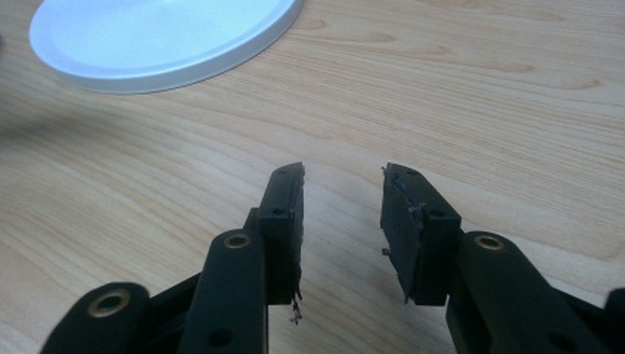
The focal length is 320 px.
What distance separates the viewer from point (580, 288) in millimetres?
122

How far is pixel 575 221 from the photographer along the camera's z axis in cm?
13.7

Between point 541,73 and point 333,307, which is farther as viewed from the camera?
point 541,73

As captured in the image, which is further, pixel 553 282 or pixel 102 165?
pixel 102 165

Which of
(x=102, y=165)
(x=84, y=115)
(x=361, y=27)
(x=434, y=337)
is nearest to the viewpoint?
(x=434, y=337)

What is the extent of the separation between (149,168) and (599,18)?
295 millimetres

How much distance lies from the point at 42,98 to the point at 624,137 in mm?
338

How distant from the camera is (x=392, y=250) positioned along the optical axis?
3.64 inches

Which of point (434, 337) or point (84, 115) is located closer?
point (434, 337)

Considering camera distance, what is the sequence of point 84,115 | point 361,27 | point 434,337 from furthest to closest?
point 361,27
point 84,115
point 434,337

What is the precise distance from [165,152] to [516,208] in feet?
0.58

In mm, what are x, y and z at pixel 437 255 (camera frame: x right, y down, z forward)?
(30, 19, 76)

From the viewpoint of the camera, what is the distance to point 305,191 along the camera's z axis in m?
0.16

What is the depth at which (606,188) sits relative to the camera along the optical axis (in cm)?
14.4

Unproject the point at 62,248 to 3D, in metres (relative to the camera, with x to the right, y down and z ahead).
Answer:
(-0.116, 0.034, 0.148)

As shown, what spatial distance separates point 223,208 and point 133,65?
0.12 m

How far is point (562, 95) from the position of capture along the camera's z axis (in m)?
0.18

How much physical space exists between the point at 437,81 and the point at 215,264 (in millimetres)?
172

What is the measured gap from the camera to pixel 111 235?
15.0cm

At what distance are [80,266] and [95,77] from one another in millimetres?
121

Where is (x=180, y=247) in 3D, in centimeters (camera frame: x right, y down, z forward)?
(-5.9, 3.2, 14.5)

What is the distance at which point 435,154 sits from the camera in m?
0.16

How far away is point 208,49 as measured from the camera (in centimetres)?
20.6
